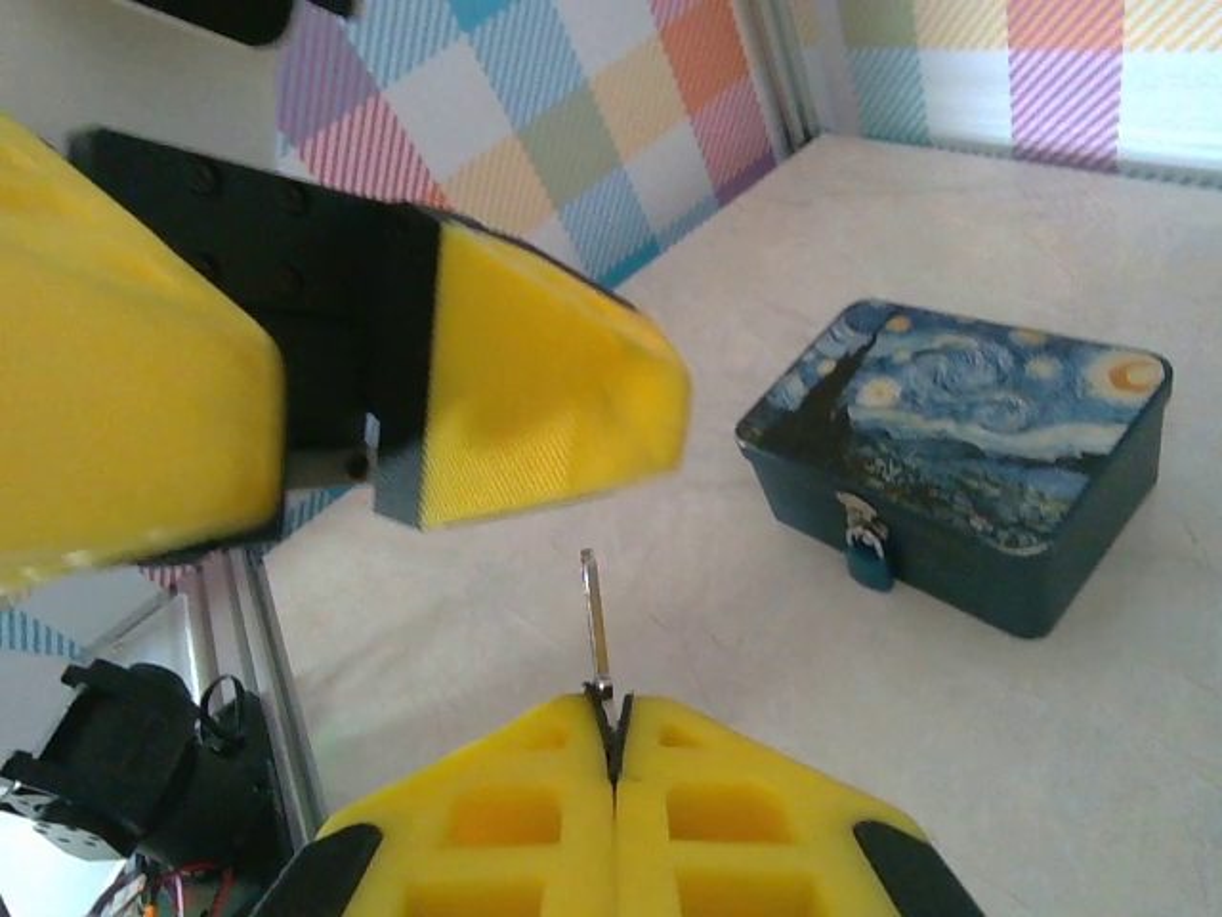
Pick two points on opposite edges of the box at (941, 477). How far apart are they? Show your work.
Physical span ≈ 14.6 cm
Edge pixels: (920, 589), (971, 320)
Span in pixels = √((971 - 920)² + (589 - 320)²) = 274 px
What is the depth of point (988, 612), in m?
0.357
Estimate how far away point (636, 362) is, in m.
0.113
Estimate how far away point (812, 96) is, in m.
0.785
